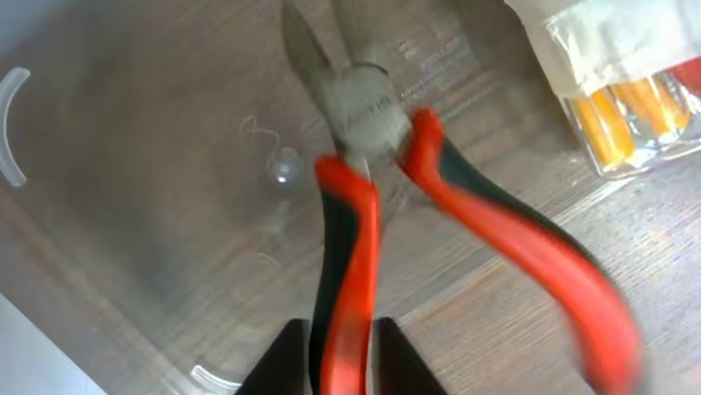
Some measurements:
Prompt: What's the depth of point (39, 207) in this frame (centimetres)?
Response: 14.8

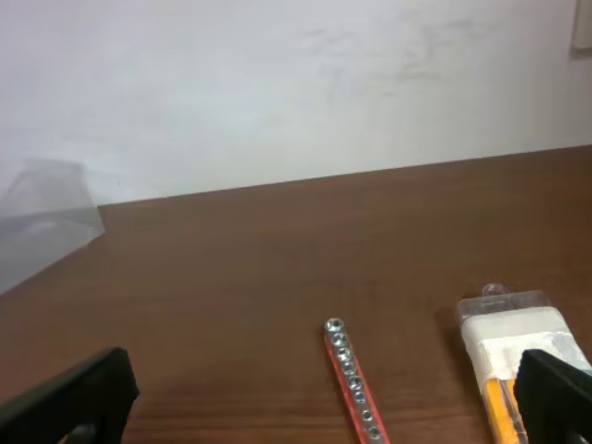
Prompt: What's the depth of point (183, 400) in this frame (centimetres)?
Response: 30.3

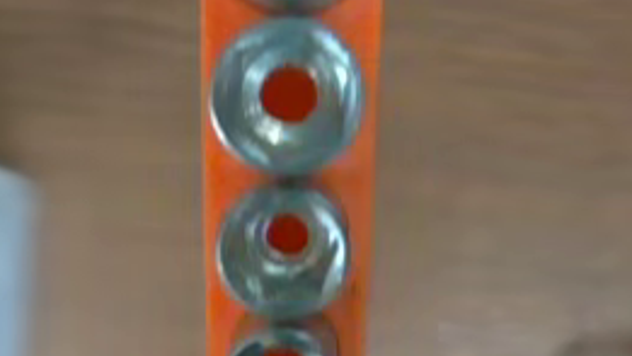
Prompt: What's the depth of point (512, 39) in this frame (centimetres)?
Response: 25.0

